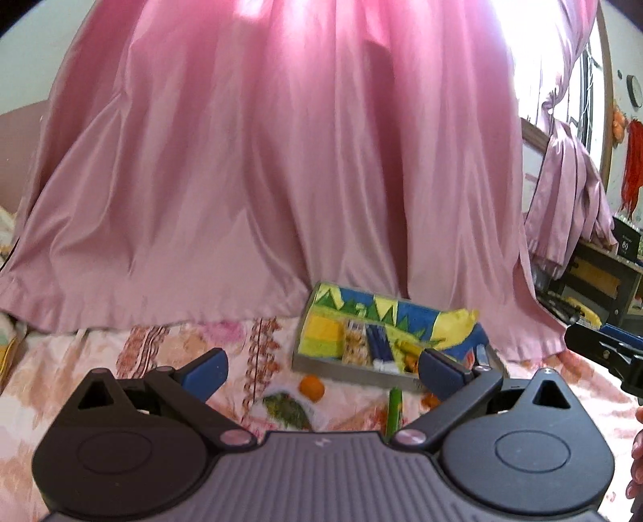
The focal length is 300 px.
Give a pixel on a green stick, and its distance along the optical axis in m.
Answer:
(394, 410), 0.324 m

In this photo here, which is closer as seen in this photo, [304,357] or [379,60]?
[304,357]

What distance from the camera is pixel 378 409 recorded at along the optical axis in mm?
356

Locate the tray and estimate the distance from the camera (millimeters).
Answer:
(318, 363), 394 millimeters

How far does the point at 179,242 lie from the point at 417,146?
0.49 metres

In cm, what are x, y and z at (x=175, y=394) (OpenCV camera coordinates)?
(-4.3, 3.4, 7.5)

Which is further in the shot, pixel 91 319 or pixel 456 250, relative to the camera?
pixel 456 250

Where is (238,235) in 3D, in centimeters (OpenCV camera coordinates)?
(-16.9, -8.7, 58.3)

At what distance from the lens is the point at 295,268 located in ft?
2.02

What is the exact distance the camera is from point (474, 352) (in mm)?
512

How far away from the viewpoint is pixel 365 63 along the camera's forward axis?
0.50 metres

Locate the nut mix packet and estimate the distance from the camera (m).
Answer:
[354, 343], 0.443 m

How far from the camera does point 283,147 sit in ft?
1.58

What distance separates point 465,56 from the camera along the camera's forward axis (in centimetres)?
48.3

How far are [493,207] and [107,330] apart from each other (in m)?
0.80

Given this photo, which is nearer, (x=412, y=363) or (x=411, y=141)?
(x=412, y=363)

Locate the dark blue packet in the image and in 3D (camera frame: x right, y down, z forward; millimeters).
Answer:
(378, 345), at (94, 114, 490)

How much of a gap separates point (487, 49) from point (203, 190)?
711 mm

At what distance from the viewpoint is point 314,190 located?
536 mm

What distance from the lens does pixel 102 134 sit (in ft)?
1.25

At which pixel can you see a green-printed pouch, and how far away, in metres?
[287,414], 0.313 metres

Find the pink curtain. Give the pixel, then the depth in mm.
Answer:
[281, 181], 513 mm

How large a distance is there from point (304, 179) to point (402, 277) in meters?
0.31
